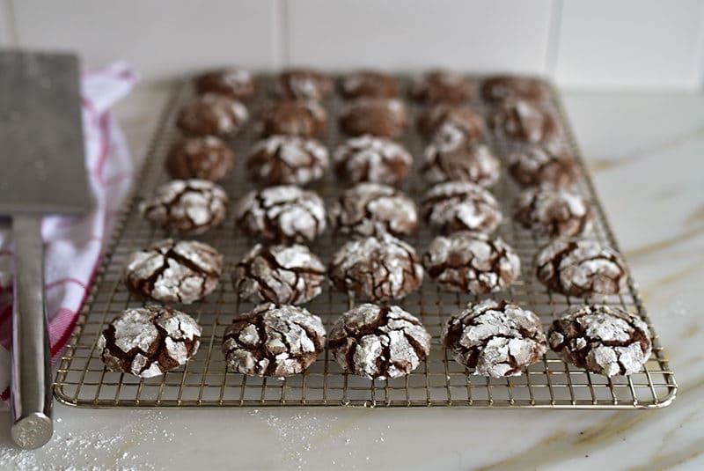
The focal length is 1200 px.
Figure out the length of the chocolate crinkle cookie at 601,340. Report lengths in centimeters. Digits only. 5.3
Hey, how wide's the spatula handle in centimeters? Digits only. 1.6
